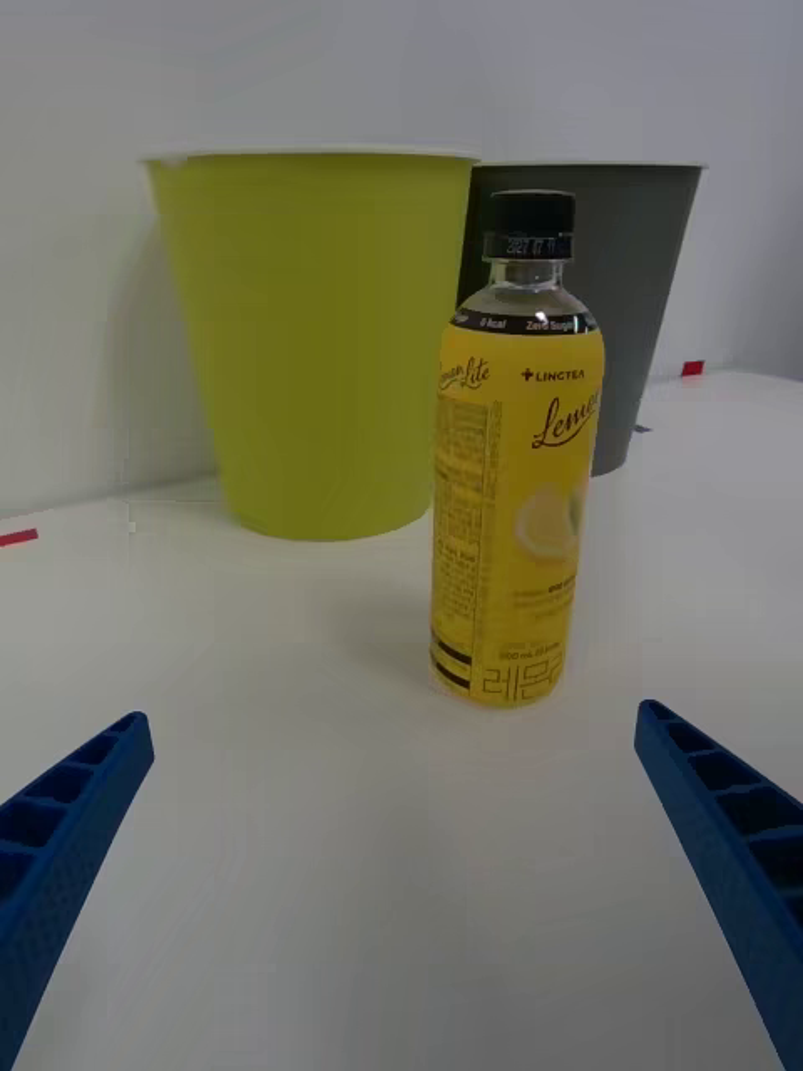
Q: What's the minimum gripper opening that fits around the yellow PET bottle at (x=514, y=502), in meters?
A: About 0.060 m.
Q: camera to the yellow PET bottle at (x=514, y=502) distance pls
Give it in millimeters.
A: I'd say 246 mm.
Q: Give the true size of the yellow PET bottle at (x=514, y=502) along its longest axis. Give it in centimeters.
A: 20.3 cm, roughly.
